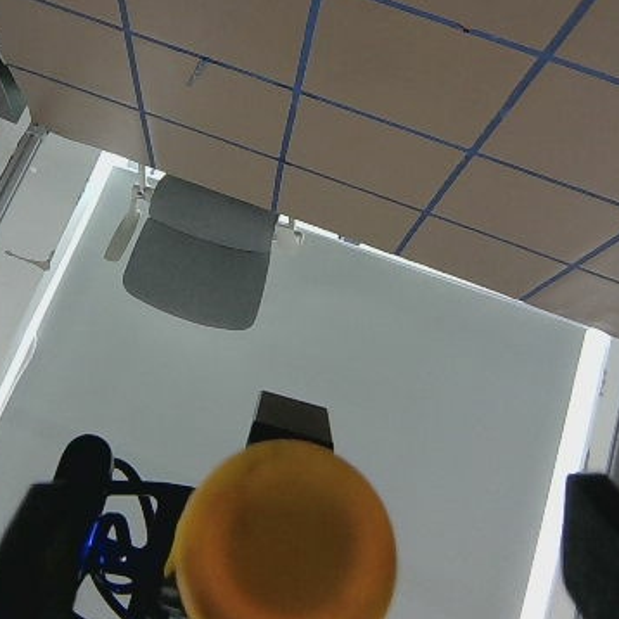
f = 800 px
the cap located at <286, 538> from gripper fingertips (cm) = 2.5
